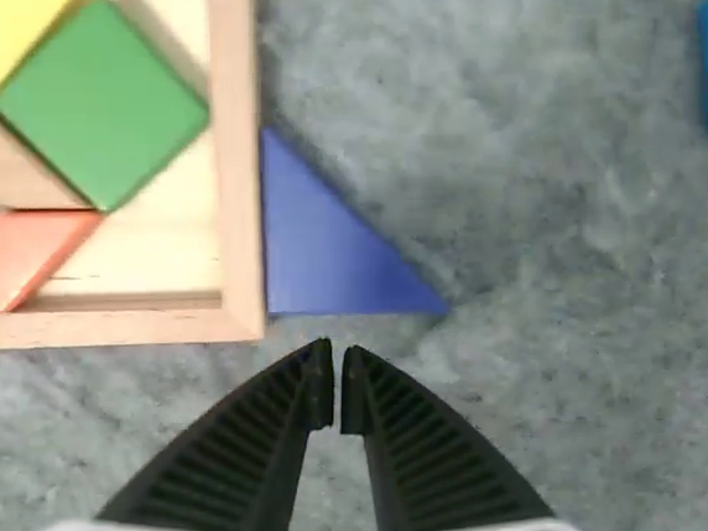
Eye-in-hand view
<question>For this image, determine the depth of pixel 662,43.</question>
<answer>Approximately 14.1 cm.</answer>
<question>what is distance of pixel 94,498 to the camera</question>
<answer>Approximately 16.9 cm.</answer>
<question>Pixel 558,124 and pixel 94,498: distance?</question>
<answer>Approximately 16.9 cm.</answer>
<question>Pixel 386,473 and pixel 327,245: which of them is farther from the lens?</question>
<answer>Pixel 327,245.</answer>
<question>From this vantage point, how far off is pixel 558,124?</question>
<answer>Approximately 14.5 cm.</answer>
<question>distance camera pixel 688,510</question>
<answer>Approximately 17.2 cm.</answer>
